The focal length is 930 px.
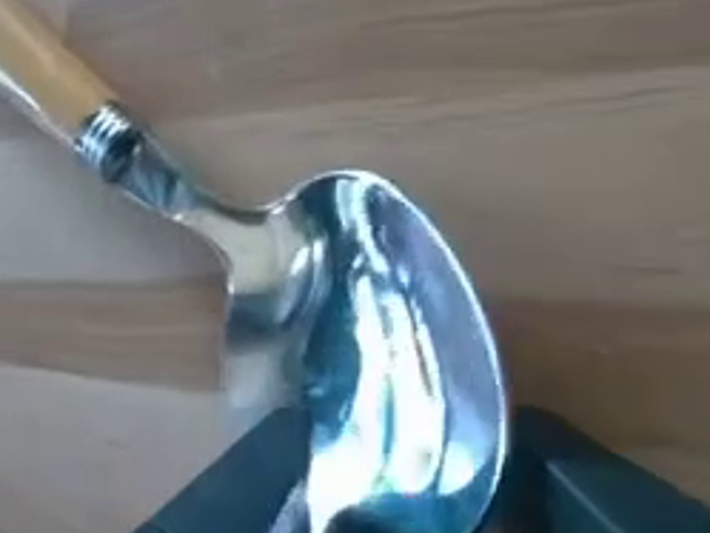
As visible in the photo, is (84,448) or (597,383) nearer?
(597,383)

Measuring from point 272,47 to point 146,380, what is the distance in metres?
0.059

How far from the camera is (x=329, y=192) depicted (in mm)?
125

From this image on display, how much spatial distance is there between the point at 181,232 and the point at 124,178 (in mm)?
13

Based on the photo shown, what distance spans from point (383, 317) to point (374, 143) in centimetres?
3.1

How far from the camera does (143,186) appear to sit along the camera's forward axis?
0.151 metres

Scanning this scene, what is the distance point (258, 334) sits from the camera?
128 mm

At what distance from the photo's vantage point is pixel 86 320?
0.542 ft

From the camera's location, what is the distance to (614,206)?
113mm

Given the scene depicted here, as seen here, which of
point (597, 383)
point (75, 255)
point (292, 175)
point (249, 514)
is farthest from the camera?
point (75, 255)

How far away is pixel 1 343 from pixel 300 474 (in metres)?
0.114

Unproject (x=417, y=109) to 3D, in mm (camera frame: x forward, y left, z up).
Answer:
(131, -9, 22)

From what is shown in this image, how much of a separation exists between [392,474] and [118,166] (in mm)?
77

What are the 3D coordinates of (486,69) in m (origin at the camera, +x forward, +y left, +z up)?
(0.126, -0.018, 0.027)

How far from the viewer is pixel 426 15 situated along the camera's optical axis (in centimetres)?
13.3

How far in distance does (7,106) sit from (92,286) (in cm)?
5.0

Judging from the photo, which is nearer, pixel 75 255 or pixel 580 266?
pixel 580 266

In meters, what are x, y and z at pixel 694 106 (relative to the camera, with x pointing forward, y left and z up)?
(0.109, -0.039, 0.019)

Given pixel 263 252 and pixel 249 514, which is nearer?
pixel 249 514

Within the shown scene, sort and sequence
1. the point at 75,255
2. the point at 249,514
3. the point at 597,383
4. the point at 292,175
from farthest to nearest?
the point at 75,255 > the point at 292,175 > the point at 597,383 > the point at 249,514

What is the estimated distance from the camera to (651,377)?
0.107 meters

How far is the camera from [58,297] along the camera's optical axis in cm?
17.1

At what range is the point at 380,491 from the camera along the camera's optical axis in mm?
108
